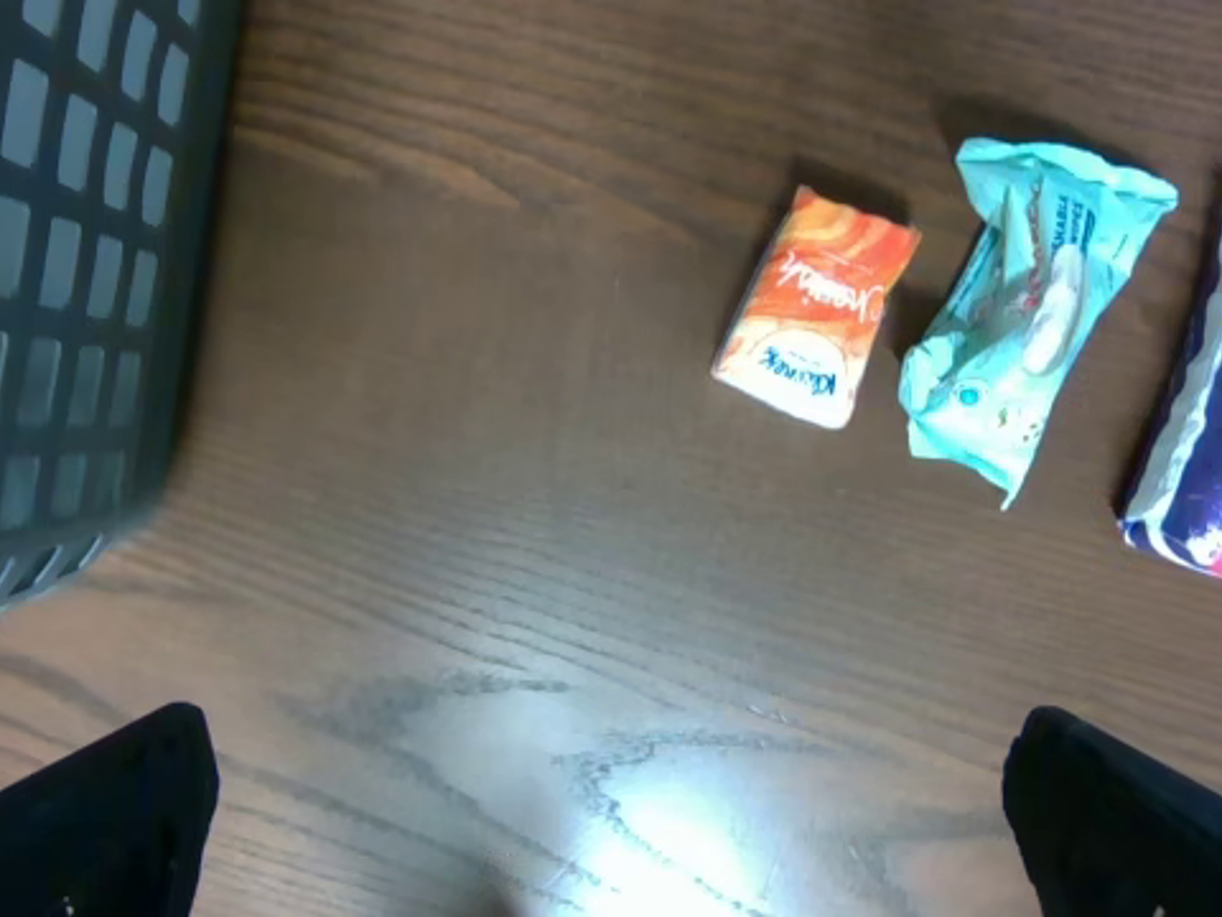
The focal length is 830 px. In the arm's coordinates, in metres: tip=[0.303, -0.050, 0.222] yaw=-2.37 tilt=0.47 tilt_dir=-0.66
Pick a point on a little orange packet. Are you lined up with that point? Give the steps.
Little orange packet: pixel (795, 352)
Spot straight below the gripper: (646, 550)
Offset right in the image ~ 0.051 m
Offset up in the image ~ 0.073 m
Image right, in the arm's axes = (cos(yaw), sin(yaw)) = (cos(-2.37), sin(-2.37)) = (-0.717, -0.697)
Image up, in the arm's axes = (-sin(yaw), cos(yaw)) = (0.697, -0.717)
Move = offset right * image right + offset up * image up = 0.051 * (-0.717, -0.697) + 0.073 * (0.697, -0.717) = (0.014, -0.088) m
Target = tip + move = (0.303, -0.050) + (0.014, -0.088) = (0.317, -0.138) m
Length of the move = sqrt(0.014**2 + (-0.088)**2) = 0.089 m
Lined up (within 0.02 m)? 0.089 >= 0.02, so no
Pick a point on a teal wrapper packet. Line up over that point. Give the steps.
Teal wrapper packet: pixel (1073, 212)
Spot straight below the gripper: (646, 550)
Offset right in the image ~ 0.141 m
Offset up in the image ~ 0.117 m
Image right, in the arm's axes = (cos(yaw), sin(yaw)) = (cos(-2.37), sin(-2.37)) = (-0.717, -0.697)
Image up, in the arm's axes = (-sin(yaw), cos(yaw)) = (0.697, -0.717)
Move = offset right * image right + offset up * image up = 0.141 * (-0.717, -0.697) + 0.117 * (0.697, -0.717) = (-0.020, -0.182) m
Target = tip + move = (0.303, -0.050) + (-0.020, -0.182) = (0.283, -0.232) m
Length of the move = sqrt((-0.020)**2 + (-0.182)**2) = 0.183 m
Lined up before moving (within 0.02 m)? 0.183 >= 0.02, so no
